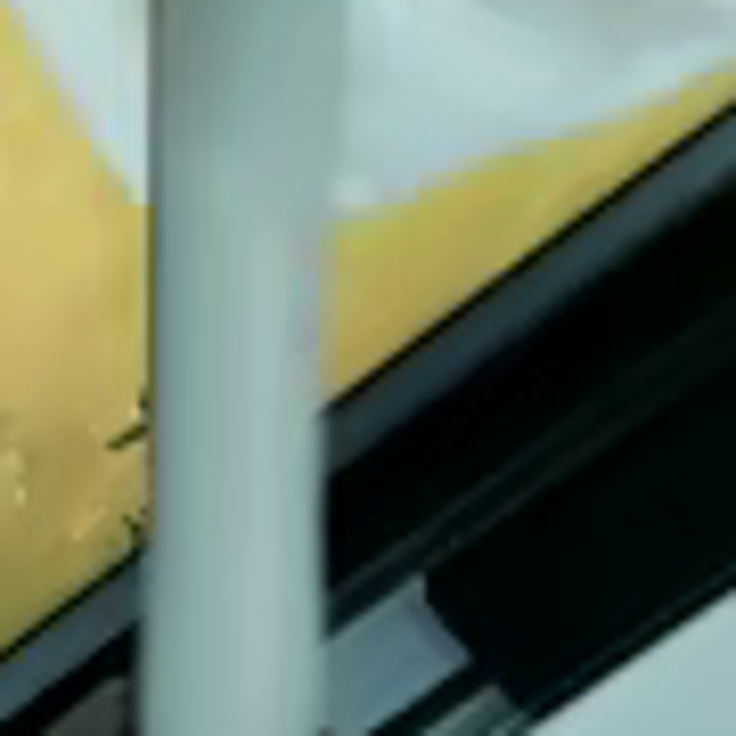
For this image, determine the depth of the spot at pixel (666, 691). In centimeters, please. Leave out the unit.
45.7

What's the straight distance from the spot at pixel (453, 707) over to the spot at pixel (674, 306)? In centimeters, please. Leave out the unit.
10.4

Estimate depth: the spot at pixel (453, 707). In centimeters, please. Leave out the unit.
45.8

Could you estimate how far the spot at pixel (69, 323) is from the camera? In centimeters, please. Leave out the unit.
41.4

